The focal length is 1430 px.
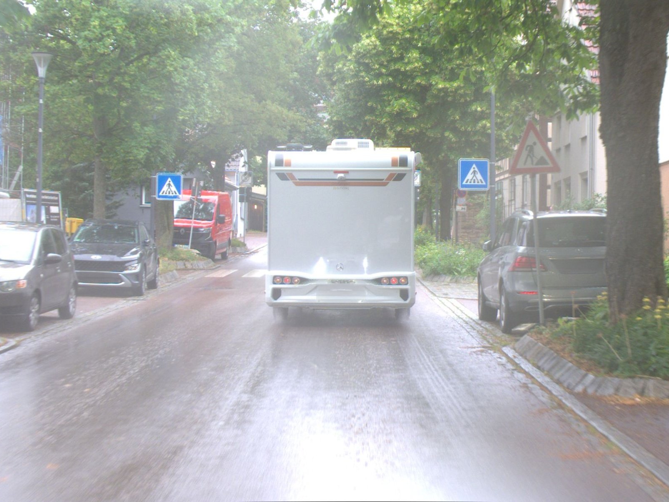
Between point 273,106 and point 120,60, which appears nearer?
point 120,60

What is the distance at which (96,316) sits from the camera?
23.7 m

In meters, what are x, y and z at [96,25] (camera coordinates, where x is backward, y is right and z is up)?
(-32.13, -5.33, 5.02)

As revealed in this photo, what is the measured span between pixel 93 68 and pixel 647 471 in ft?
83.3

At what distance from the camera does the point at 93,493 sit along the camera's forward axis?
826 centimetres

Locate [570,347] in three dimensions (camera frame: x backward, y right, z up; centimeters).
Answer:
(-1593, 263, -106)

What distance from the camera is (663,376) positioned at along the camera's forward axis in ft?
42.0

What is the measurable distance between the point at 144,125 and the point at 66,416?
23338mm

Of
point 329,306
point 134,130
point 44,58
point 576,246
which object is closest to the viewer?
point 576,246

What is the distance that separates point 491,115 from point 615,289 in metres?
27.1

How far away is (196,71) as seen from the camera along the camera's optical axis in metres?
32.6

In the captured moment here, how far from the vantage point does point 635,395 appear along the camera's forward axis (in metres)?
12.3

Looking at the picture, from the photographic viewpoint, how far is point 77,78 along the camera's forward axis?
36.0m

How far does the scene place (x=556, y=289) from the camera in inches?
767

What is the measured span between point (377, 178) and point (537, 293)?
305cm

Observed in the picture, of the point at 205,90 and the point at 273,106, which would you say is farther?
the point at 273,106

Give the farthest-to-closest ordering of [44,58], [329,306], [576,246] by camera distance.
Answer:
[44,58], [329,306], [576,246]

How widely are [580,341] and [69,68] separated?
881 inches

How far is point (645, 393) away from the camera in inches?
486

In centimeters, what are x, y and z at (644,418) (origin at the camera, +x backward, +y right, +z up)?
(-1139, 247, -132)

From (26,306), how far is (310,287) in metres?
4.04

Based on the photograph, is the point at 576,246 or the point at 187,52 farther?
the point at 187,52

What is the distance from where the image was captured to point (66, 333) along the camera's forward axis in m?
20.1
